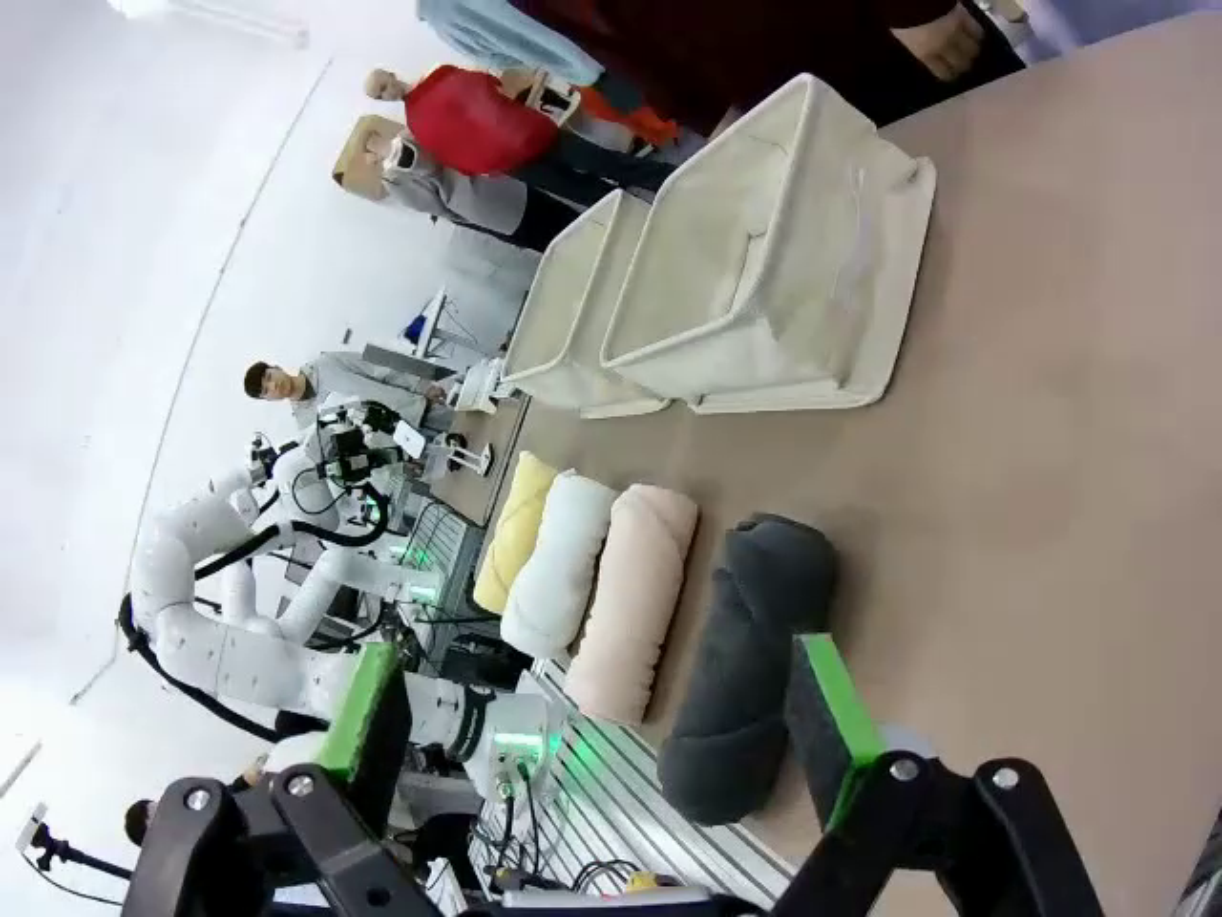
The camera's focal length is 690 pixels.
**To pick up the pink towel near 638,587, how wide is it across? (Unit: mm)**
68 millimeters.

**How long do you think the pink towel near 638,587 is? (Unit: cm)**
21.1 centimeters.

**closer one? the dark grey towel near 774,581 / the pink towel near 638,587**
The dark grey towel.

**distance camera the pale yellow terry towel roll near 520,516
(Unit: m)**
0.941 meters.

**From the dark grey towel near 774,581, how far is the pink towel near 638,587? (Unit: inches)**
7.7 inches.

